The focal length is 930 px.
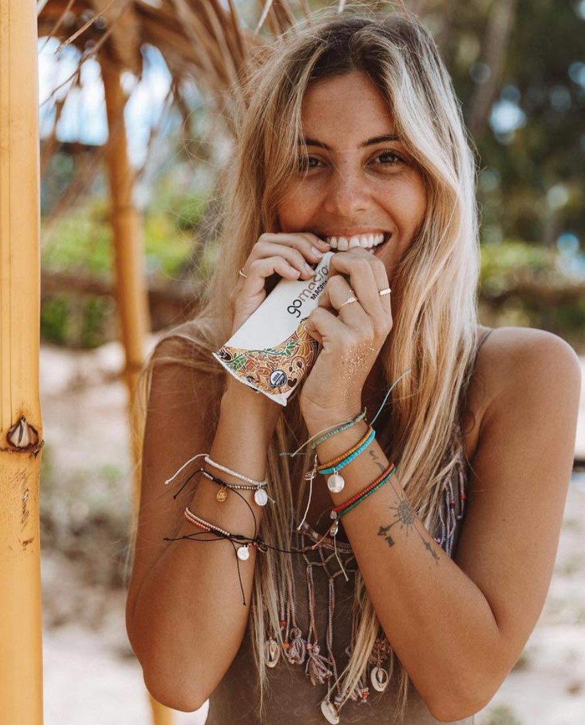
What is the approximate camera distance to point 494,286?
1374 centimetres

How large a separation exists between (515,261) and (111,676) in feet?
36.5

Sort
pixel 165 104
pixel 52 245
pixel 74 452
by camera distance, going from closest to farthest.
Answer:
pixel 165 104 → pixel 52 245 → pixel 74 452

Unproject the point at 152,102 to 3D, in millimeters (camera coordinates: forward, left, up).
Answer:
(2430, 371, 691)

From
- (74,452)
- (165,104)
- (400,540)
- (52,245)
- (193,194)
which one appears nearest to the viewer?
(400,540)

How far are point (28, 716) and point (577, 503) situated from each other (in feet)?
21.2

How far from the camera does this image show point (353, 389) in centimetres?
130

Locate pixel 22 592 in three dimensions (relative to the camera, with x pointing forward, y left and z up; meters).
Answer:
(1.03, 0.30, -0.25)

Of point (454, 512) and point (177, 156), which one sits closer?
point (454, 512)

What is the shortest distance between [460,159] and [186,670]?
894 mm

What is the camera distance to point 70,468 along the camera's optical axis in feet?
22.7

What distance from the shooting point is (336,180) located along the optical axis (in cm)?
143

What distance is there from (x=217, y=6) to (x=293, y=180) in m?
0.59

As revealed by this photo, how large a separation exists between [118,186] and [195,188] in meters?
1.62

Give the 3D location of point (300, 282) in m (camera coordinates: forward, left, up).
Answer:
(1.36, -0.01, 0.12)

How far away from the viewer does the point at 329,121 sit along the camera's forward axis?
57.1 inches

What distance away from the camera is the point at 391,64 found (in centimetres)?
144

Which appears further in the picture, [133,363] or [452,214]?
[133,363]

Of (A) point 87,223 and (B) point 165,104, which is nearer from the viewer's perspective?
(B) point 165,104

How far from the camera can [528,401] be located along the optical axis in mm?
1383

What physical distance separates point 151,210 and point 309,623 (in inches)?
441

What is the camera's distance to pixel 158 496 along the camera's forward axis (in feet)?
4.74

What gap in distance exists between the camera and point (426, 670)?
1264 mm
